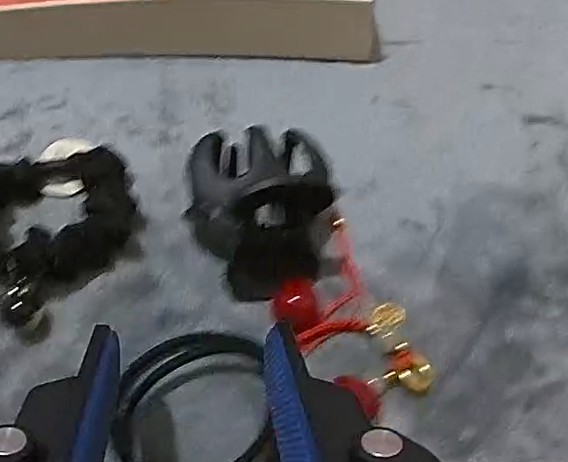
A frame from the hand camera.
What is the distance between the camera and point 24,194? Approx. 188 millimeters.
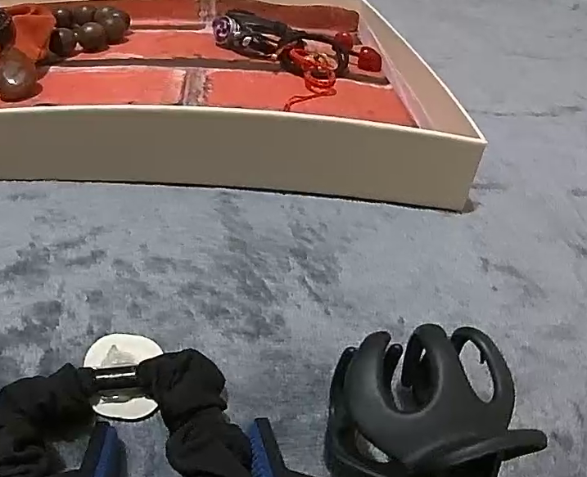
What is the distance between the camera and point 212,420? Approx. 109 millimeters.
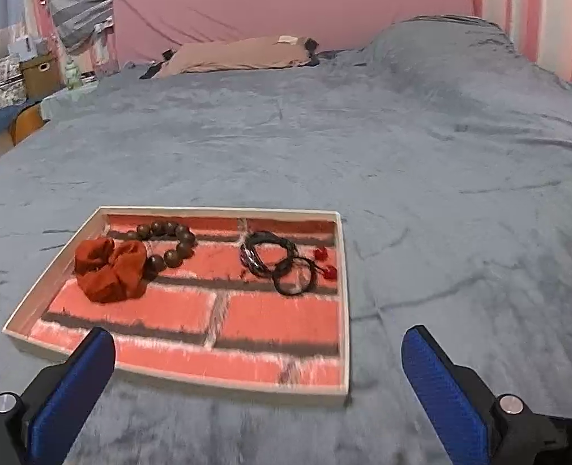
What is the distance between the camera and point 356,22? Approx. 1532 millimeters.
